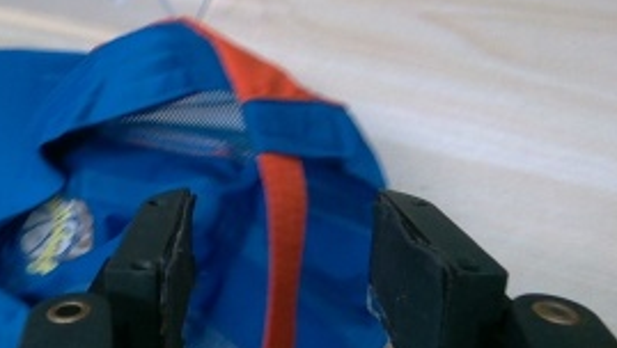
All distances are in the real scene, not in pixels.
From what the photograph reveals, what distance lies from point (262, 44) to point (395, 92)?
0.073 m

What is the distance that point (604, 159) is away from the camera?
0.217m

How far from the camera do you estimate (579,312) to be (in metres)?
0.072

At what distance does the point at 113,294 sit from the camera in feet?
0.225

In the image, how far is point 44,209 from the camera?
231 mm

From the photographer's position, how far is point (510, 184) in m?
0.217

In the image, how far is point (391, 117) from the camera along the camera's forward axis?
235 mm

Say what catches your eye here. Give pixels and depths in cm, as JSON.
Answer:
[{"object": "cap", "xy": [99, 152], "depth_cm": 22.8}]

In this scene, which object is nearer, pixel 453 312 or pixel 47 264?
pixel 453 312

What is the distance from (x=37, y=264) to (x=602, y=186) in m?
0.246

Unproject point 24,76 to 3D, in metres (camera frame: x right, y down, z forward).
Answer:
(-0.137, -0.047, 0.225)

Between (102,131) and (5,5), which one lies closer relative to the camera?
(102,131)

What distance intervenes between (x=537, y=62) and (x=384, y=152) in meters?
0.079

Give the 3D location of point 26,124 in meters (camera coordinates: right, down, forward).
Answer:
(-0.139, -0.025, 0.231)

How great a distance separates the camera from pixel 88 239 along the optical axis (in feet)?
0.722

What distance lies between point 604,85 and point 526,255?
0.083 m

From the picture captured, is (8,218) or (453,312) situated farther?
(8,218)

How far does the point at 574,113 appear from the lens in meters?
0.226
